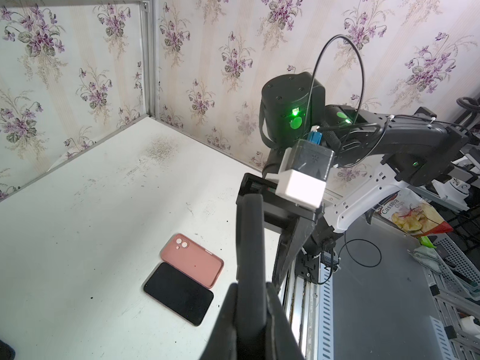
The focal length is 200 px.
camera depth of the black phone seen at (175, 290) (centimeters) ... 45.8
